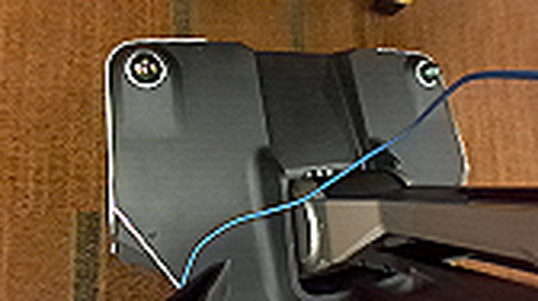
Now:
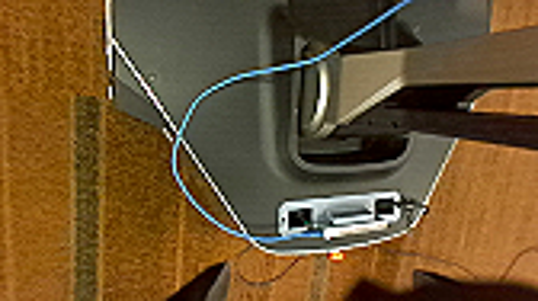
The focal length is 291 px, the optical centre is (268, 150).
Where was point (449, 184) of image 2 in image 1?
hidden
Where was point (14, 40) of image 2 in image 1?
[23, 170]
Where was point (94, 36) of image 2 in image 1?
[97, 155]
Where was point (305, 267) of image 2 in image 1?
out of view
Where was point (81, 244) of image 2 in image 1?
out of view
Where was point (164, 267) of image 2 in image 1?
out of view
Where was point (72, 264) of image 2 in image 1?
out of view
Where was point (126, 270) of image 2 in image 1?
out of view
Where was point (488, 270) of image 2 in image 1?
out of view
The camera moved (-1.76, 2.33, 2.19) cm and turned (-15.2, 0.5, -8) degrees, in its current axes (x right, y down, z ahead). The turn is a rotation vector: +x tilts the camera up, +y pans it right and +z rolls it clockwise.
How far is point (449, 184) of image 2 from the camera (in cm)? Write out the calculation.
Same point in image 1: hidden, so can't triangulate
Depth ≈ 102.4 cm
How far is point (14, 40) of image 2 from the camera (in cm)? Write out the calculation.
Same point in image 1: (23, 170)
Lens distortion: small
Corrected for the turn = (23, 170) rotated by (15.2, -0.5, 8) degrees = (15, 56)
Disparity in y = 56 - 40 = 16 px
Pixels from centre = 56 - 150 = -94 px
Depth = (focal length × move down - pixels from centre × move ahead) / disparity = (291 × 2.33 - (-94) × 2.19) / 16 = (678.03 - (-205.86)) / 16 = 883.89 / 16 = 55.2 cm
